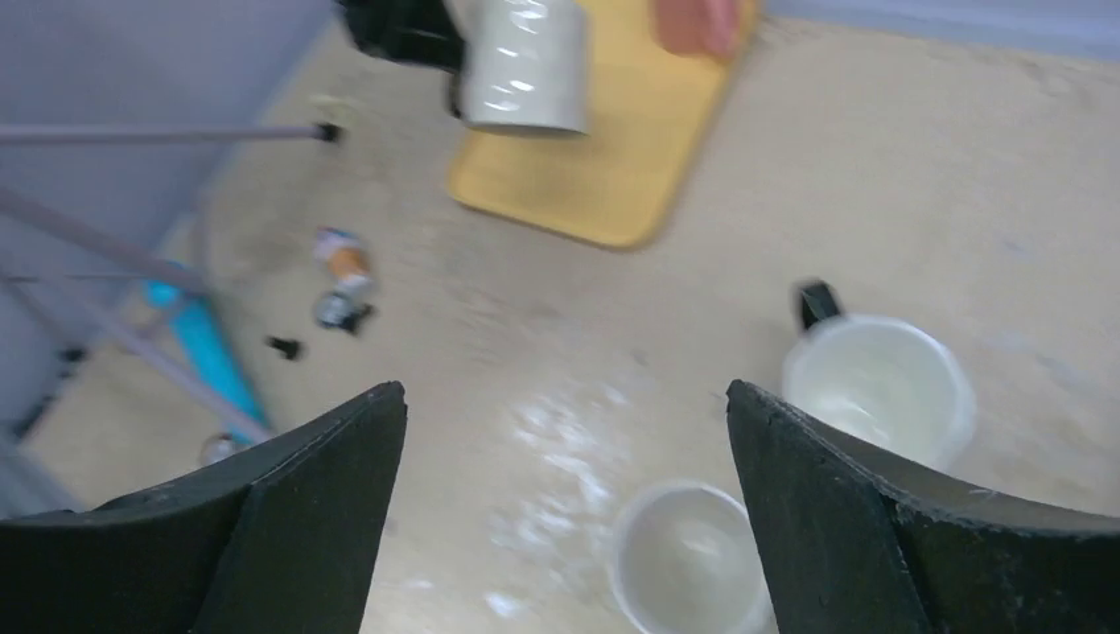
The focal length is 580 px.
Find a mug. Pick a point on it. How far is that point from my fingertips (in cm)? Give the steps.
Where the fingertips would meet: at (563, 426), depth ≈ 14.8 cm
Mug: at (523, 82), depth ≈ 40.5 cm
Forward = object depth − fingertip depth = 40.5 − 14.8 = 25.7 cm
Right of the fingertips ≈ -3.1 cm
Down from the fingertips ≈ -19.8 cm
Straight-line distance = √(forward² + right² + down²) = √(25.7² + (-3.1)² + (-19.8)²) = 32.6 cm
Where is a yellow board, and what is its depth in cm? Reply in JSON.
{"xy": [589, 188], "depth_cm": 51.4}
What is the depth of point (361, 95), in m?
0.641
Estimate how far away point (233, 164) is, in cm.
65.6
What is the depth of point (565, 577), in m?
0.401
